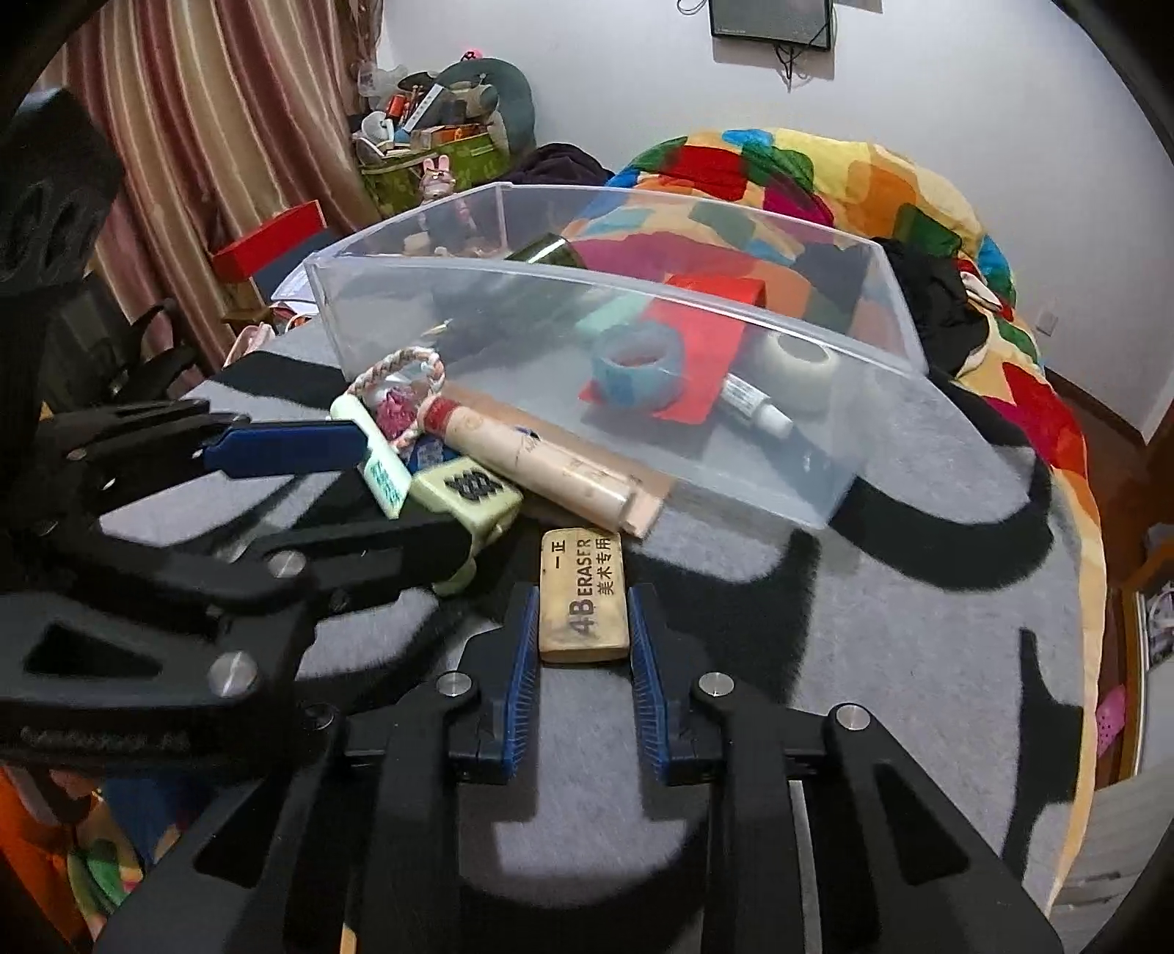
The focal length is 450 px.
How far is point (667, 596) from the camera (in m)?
0.132
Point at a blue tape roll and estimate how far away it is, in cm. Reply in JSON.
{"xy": [637, 362], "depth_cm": 13.7}
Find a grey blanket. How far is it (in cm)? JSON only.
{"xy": [935, 607], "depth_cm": 12.0}
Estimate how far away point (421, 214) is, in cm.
22.4
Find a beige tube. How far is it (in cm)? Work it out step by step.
Location: (593, 492)
Edge pixels: (519, 484), (542, 440)
Apparent size = √((542 - 519)² + (484 - 440)²) = 50 px
Physical size ≈ 1.5 cm
Distance = focal length · physical size / apparent size = 450 · 1.5 / 50 = 13.5 cm
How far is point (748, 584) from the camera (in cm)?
13.4
